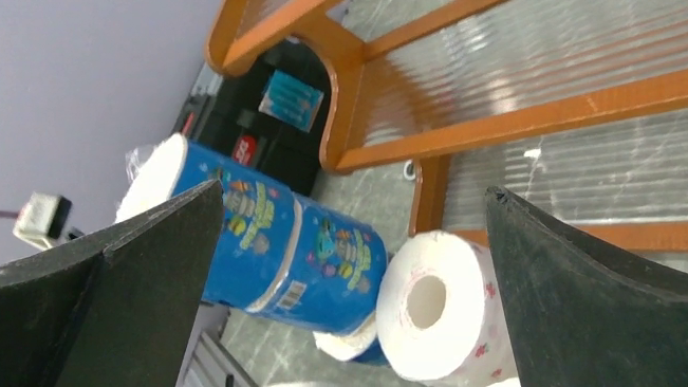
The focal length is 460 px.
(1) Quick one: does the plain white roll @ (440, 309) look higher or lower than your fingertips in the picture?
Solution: Lower
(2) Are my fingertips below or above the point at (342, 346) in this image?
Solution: Above
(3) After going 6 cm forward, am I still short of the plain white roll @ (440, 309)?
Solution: Nope
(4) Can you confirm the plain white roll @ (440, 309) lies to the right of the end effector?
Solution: Yep
